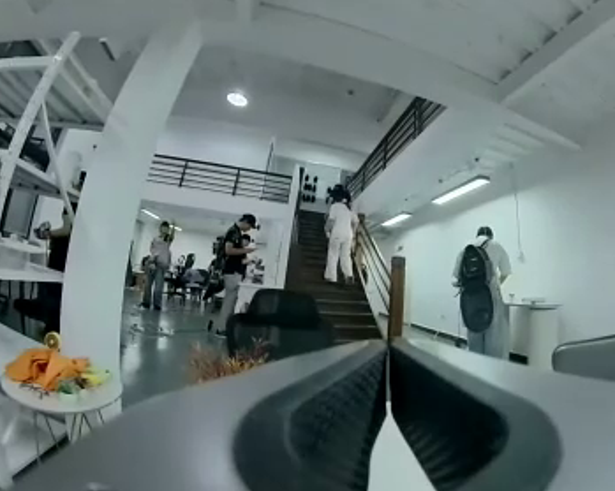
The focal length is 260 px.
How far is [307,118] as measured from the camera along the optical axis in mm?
6103

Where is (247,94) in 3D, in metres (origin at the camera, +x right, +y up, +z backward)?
(-1.592, 3.564, -5.975)

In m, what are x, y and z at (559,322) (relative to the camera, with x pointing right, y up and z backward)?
(2.558, -0.928, -1.974)

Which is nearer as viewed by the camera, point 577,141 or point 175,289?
point 577,141

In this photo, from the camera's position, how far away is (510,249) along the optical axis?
2.78 metres

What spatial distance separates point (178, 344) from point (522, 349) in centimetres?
399.2

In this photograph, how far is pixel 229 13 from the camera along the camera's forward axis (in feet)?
4.63

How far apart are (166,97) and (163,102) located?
0.04 meters

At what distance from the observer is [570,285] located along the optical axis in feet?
6.20

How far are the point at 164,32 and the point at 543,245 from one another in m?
3.94

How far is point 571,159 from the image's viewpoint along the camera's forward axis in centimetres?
184.9

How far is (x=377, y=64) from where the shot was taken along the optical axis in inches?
59.90

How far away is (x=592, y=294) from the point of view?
1625mm

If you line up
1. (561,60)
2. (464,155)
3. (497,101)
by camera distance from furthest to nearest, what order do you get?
(464,155), (497,101), (561,60)

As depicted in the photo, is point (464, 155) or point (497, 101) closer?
point (497, 101)

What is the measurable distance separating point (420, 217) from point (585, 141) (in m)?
3.54

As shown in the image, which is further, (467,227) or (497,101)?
(467,227)

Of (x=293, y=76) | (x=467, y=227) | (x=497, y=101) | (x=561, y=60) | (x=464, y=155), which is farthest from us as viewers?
(x=293, y=76)

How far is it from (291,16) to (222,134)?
5.37 m

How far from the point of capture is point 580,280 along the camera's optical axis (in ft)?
5.82

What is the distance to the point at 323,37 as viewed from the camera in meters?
1.49

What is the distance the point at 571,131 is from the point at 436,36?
1891 millimetres

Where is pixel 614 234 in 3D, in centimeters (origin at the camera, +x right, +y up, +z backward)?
(275.8, 1.0, -142.5)
